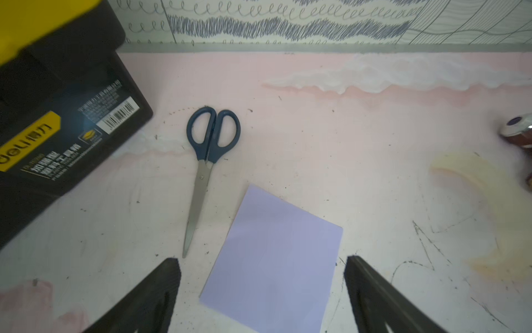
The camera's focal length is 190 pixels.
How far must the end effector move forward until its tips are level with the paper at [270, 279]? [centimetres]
Around 5.9 centimetres to go.

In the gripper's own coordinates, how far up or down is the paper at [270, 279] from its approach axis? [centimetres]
It's 10.1 centimetres down in the gripper's frame.

